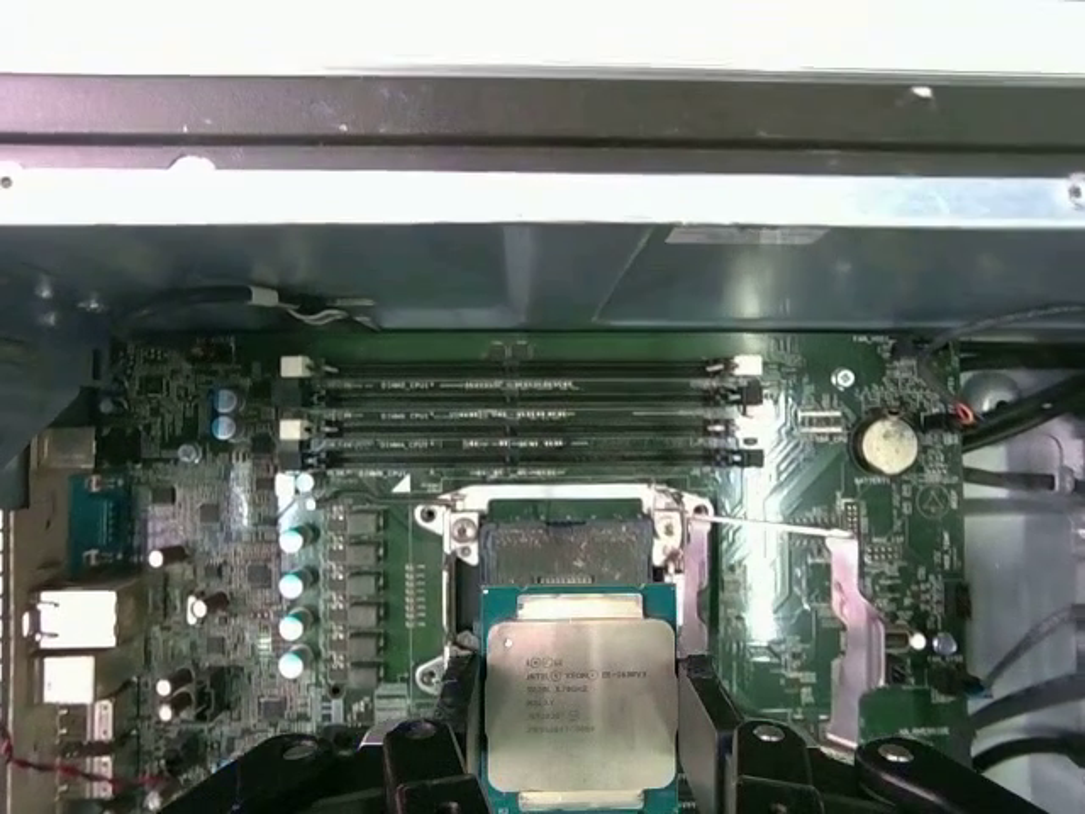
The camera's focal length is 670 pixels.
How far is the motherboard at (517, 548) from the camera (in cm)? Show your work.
True size ~ 30.6 cm
Edge pixels: (68, 573), (962, 524)
Apparent size = sqrt((962 - 68)**2 + (573 - 524)**2) = 895 px
Distance = focal length * true size / apparent size = 670 * 30.6 / 895 = 22.9 cm
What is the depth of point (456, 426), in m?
0.23
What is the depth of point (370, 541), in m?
0.23
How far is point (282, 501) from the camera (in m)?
0.23
